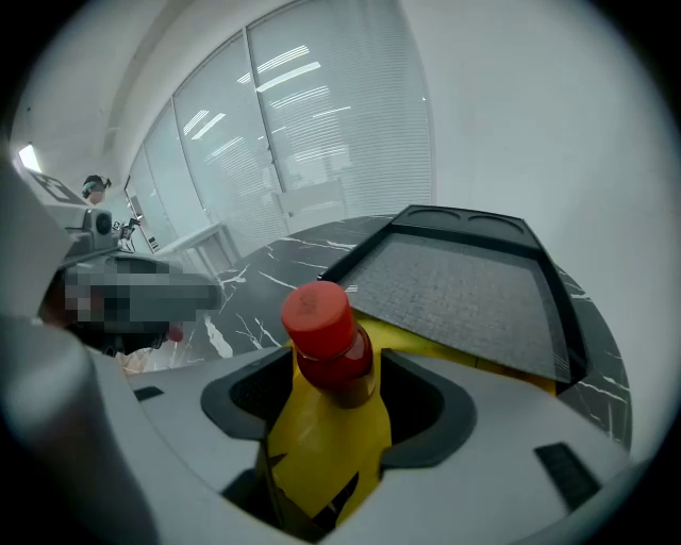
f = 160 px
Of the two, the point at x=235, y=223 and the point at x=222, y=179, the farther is the point at x=235, y=223.
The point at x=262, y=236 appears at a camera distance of 144 cm.
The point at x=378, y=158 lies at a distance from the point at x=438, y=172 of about 40 cm.
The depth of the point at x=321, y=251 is 37 cm.
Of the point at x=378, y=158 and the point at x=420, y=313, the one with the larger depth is the point at x=378, y=158.
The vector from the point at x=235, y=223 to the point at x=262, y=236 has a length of 33 cm.
